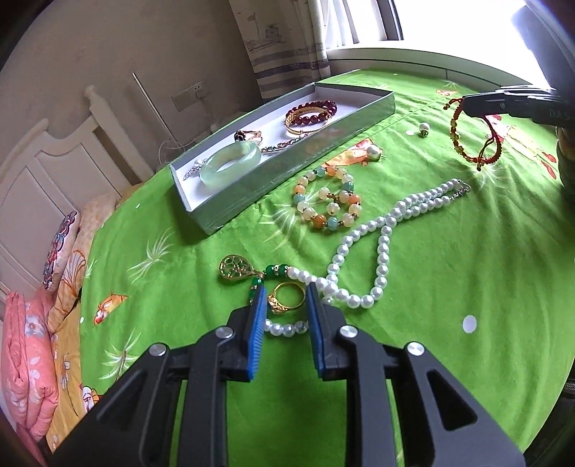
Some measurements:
(1) If I'm looking through this camera, how far away is the green bedspread @ (449, 272)?
A. 7.7 centimeters
B. 15.1 centimeters
C. 21.2 centimeters
D. 10.8 centimeters
Solution: D
(2) If I'm looking through this camera, how far away is the spot at (341, 210)?
A. 7.8 centimeters
B. 35.0 centimeters
C. 16.5 centimeters
Solution: C
(3) If I'm looking through this camera, how far away is the spot at (223, 133)?
A. 30.5 centimeters
B. 14.2 centimeters
Solution: A
